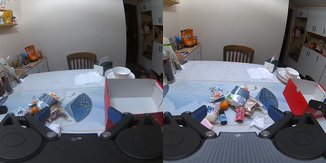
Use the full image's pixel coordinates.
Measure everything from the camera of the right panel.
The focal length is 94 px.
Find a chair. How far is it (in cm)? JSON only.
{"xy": [238, 53], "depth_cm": 136.2}
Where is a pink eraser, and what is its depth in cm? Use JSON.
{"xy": [207, 124], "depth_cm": 27.1}
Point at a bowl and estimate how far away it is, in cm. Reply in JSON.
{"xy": [290, 73], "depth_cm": 55.3}
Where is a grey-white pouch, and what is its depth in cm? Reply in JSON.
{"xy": [239, 95], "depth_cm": 37.2}
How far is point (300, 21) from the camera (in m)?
2.090
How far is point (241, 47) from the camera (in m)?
1.269
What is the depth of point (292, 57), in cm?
262.4
